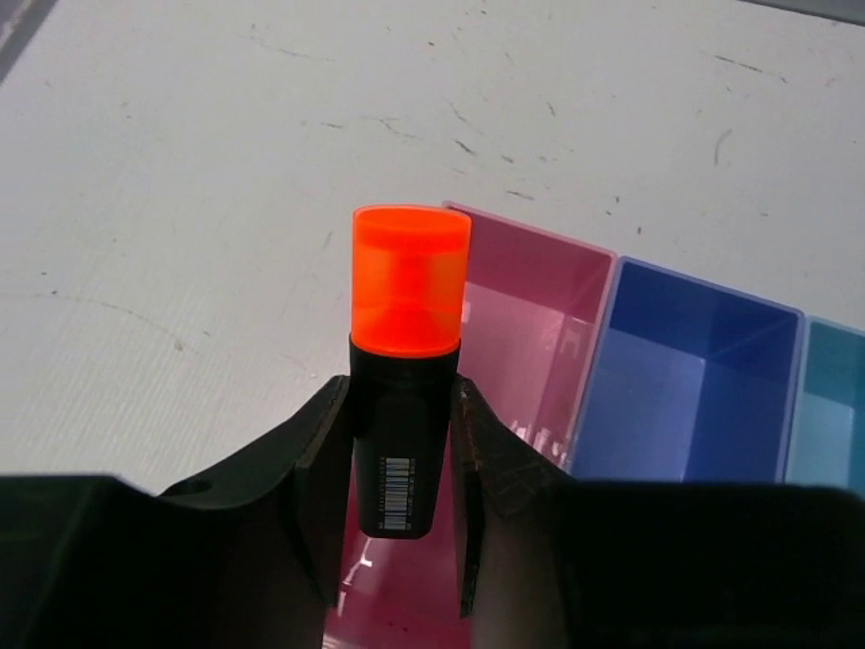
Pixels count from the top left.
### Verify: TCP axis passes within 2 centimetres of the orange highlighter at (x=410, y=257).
No.

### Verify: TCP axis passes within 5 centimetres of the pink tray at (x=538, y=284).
No.

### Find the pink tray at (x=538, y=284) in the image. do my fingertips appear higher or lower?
The fingertips are lower in the image.

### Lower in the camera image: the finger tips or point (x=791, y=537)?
Point (x=791, y=537) is lower in the camera image.

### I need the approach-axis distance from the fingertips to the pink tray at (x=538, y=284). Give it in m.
That'd be 0.097 metres.

